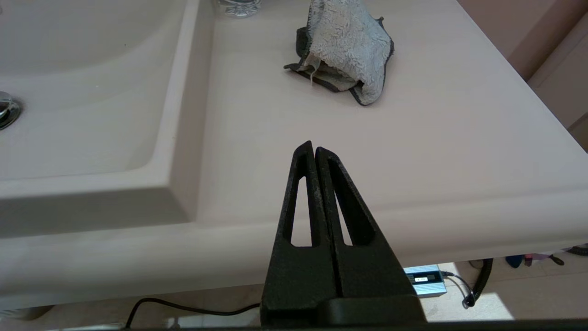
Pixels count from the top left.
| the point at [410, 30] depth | 16 inches |
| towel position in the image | [347, 46] |
